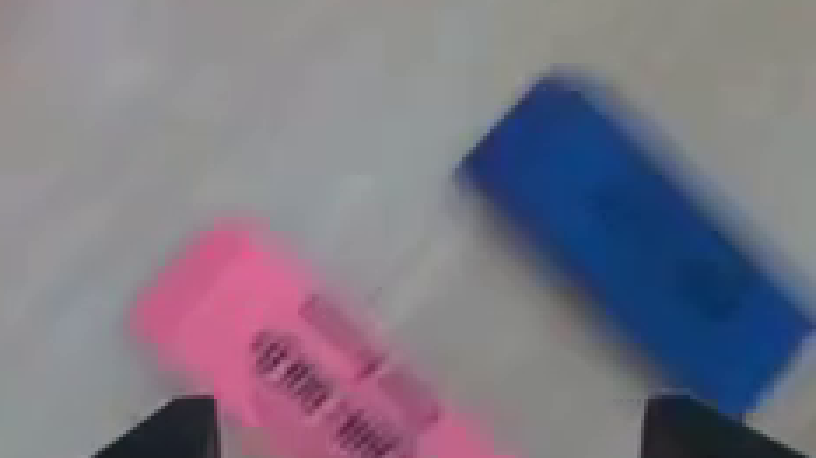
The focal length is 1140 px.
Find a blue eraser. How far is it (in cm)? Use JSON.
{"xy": [639, 246], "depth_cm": 14.9}
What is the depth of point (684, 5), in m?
0.162
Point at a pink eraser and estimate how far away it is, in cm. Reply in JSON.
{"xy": [323, 400], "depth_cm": 14.1}
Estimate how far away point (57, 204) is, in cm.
14.7
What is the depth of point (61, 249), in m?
0.146
